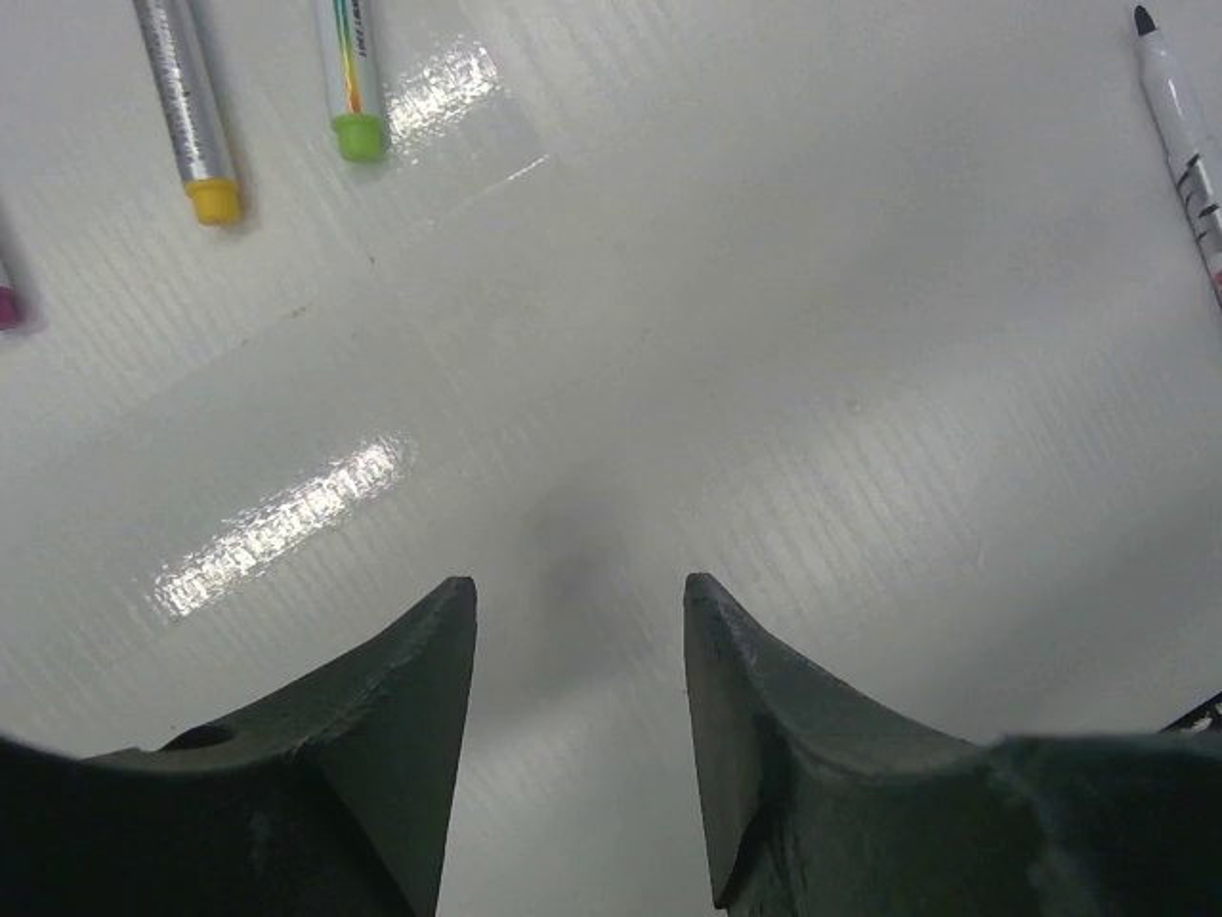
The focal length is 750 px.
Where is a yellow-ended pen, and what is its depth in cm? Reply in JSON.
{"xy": [176, 58], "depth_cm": 15.6}
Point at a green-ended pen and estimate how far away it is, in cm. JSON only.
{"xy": [354, 94], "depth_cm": 15.9}
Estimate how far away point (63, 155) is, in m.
0.162
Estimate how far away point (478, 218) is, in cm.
17.2
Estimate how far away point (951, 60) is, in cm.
17.9
